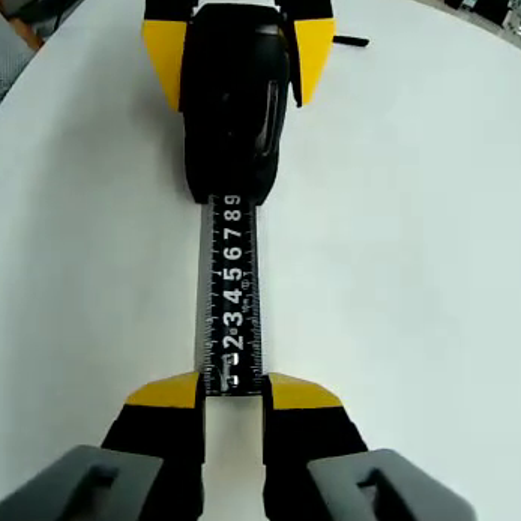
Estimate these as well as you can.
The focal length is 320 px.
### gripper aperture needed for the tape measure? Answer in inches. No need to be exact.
My estimate is 1 inch.

